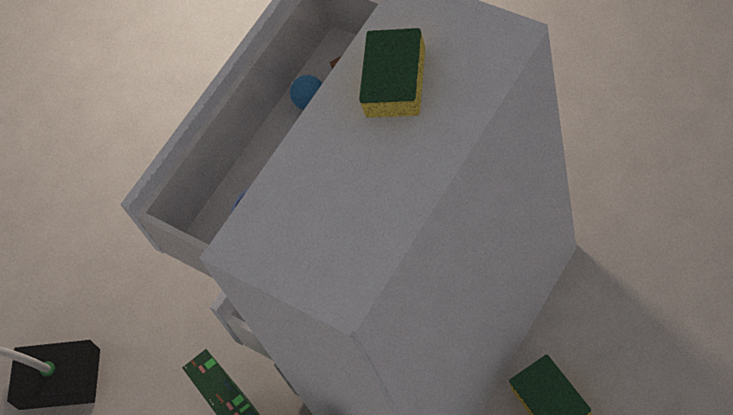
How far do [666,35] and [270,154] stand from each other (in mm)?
758

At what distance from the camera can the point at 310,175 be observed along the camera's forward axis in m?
1.27

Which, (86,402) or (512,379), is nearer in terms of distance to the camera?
(512,379)

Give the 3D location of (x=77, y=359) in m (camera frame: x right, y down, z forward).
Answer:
(-0.425, 0.223, 1.773)

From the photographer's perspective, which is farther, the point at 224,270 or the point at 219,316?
the point at 219,316

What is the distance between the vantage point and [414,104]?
1258 millimetres

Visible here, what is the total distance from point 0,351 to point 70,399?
14.8cm

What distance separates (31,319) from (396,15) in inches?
33.69

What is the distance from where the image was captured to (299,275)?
47.83 inches

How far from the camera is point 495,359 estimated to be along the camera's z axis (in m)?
1.61

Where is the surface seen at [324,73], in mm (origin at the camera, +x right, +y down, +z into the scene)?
(-52, -166, 1489)

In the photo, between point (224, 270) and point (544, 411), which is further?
point (544, 411)

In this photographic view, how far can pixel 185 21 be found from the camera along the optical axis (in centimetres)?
210.8

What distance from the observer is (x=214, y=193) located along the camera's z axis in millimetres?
1436

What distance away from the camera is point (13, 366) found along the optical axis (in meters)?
1.79

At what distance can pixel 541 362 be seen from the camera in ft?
5.33

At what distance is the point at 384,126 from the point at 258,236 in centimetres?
17.8
